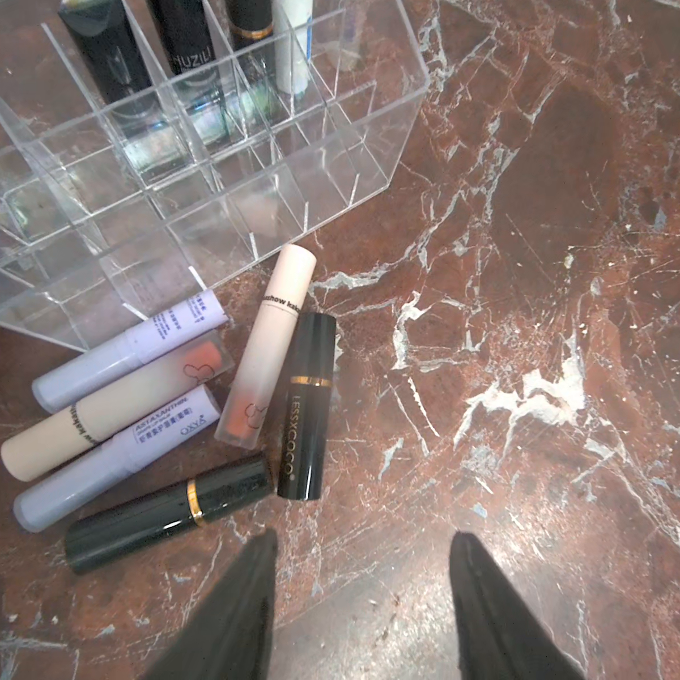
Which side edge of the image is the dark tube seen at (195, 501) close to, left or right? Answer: Left
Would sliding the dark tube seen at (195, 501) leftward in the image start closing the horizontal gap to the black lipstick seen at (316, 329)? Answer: No
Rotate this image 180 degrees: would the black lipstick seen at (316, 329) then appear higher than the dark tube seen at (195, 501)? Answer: No
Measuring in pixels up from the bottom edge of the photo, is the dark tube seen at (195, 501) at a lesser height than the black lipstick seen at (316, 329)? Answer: Yes
